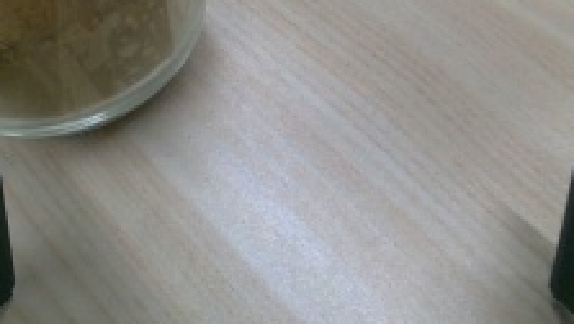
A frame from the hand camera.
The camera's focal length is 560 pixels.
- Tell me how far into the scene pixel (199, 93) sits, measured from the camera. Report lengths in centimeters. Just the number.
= 14.7
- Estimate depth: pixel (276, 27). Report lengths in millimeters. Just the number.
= 158
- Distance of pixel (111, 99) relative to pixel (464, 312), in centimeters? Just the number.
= 9.3
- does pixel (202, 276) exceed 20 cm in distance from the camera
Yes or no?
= No.
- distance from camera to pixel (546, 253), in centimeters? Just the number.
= 13.3
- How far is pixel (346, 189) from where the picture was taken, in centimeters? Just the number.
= 13.6
